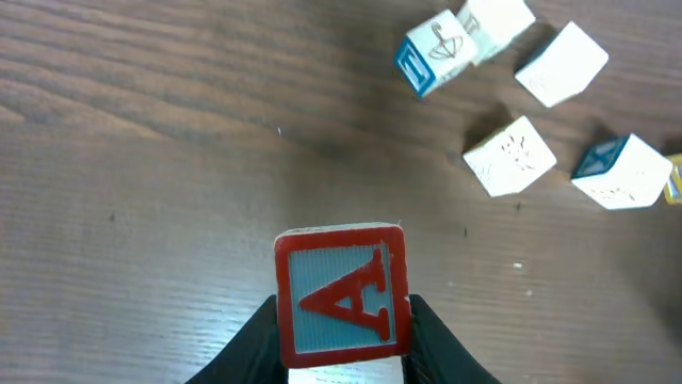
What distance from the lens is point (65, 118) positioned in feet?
0.629

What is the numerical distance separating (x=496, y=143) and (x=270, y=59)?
0.457 feet

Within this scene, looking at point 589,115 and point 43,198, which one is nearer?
point 43,198

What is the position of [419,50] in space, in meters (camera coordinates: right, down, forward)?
(0.041, -0.077, 0.187)

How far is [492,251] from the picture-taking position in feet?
0.687

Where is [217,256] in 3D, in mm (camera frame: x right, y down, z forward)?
(-70, 35, 192)

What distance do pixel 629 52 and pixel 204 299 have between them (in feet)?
1.044

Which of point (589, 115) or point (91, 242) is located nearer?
point (91, 242)

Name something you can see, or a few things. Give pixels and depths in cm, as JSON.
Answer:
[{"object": "block", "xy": [343, 290], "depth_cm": 7.8}]

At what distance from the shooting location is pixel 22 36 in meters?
0.195

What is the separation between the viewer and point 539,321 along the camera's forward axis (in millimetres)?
207

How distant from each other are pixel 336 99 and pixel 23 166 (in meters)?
0.177

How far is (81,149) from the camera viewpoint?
0.191m

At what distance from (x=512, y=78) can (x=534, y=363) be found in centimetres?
17.7

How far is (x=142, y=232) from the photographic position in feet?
0.621

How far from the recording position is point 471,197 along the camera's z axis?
0.212m

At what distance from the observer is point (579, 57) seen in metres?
0.197
